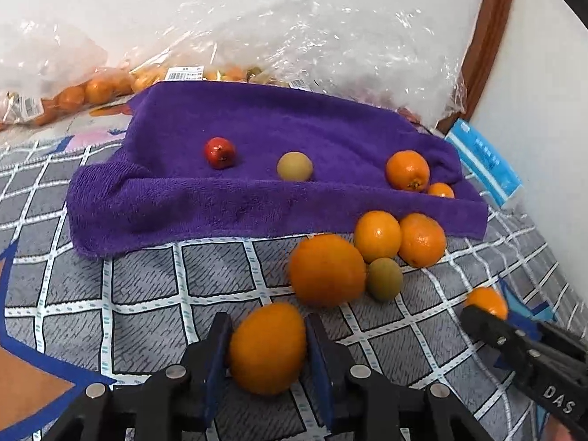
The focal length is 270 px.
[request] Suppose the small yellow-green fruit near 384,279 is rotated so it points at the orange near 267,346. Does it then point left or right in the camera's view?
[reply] left
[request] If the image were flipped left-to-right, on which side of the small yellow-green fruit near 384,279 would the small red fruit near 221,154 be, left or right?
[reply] right
